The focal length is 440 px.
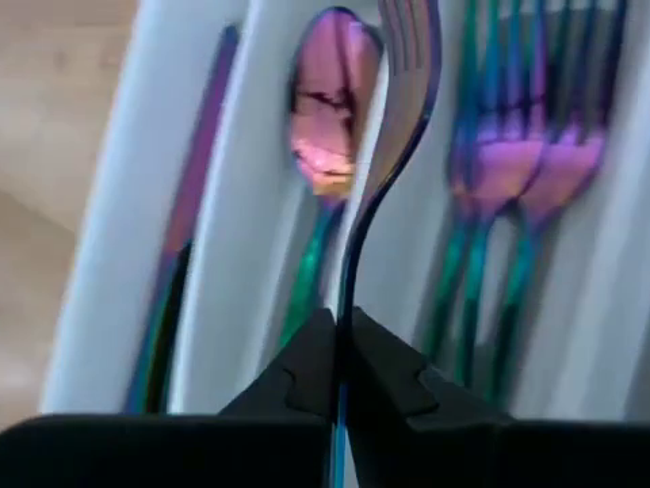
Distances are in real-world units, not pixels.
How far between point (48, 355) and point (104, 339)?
10.9 cm

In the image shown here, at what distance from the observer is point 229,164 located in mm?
166

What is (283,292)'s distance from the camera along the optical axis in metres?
0.179

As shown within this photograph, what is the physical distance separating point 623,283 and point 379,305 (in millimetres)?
67

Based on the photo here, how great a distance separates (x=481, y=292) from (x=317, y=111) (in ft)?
0.263

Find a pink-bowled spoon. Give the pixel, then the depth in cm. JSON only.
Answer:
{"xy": [327, 115], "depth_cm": 14.9}

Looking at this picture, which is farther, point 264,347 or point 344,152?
point 264,347

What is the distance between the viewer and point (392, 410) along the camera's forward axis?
2.53 inches

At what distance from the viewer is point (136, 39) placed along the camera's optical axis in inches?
7.44

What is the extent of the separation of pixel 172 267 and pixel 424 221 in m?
0.115

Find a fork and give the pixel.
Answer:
(379,149)

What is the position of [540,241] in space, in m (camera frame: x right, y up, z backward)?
(0.061, 0.001, -0.128)

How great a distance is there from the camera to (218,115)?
0.656 feet

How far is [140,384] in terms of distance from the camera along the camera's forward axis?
198mm

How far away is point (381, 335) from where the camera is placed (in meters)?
0.088

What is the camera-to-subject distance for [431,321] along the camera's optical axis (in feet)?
0.477

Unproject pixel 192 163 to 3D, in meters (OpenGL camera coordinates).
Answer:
(-0.062, 0.038, -0.202)

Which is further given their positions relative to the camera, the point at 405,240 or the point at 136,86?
the point at 136,86

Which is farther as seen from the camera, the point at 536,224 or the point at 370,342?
the point at 536,224
